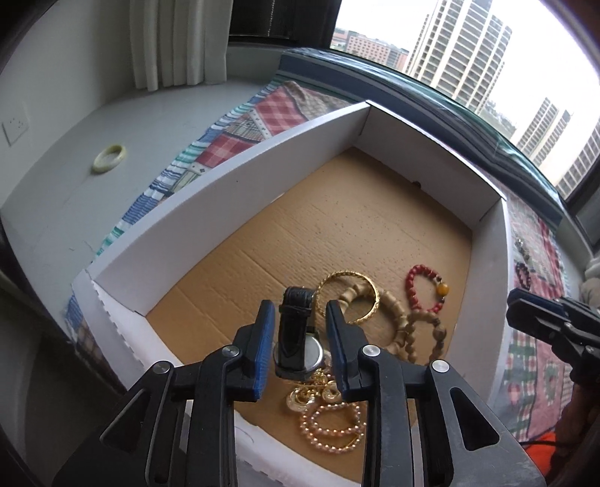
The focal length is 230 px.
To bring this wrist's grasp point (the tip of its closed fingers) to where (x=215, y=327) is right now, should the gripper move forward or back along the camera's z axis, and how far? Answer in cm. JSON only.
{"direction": "forward", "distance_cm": 7.2}

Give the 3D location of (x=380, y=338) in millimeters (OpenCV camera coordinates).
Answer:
(86, 95, 220)

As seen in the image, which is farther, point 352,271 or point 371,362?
point 352,271

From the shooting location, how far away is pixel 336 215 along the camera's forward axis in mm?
303

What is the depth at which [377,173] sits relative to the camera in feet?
1.236

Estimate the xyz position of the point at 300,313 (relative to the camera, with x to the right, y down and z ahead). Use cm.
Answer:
(0.1, 2.9, 10.1)

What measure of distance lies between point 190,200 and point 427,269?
285mm

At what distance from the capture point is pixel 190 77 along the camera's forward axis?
49.6 centimetres

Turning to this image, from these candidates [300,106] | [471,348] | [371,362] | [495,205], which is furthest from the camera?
[300,106]

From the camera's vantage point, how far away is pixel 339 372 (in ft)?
0.241

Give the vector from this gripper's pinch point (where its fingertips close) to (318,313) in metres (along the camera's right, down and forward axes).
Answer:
(0.021, 0.031, 0.096)

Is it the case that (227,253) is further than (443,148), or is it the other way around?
(443,148)

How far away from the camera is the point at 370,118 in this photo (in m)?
0.357

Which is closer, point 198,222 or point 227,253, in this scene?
point 198,222

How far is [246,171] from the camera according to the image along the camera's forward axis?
0.204 meters

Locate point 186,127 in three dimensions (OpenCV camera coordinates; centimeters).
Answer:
(-22.7, -24.6, 38.7)

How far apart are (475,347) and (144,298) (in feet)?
1.093

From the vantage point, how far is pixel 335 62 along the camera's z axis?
480 mm

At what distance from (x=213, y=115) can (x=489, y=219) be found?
1.904 feet

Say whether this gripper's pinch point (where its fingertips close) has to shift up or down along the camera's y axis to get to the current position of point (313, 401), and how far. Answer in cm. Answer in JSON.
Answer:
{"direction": "down", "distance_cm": 10.3}

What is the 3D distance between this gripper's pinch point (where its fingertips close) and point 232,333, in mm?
105

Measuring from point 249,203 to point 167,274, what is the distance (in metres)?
0.116

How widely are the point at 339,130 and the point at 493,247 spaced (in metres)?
0.289

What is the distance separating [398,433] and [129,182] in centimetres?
41.7

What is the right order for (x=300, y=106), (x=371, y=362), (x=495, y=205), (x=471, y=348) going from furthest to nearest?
1. (x=300, y=106)
2. (x=495, y=205)
3. (x=471, y=348)
4. (x=371, y=362)

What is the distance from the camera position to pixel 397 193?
1.171 feet

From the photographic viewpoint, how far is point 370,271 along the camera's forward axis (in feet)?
0.870
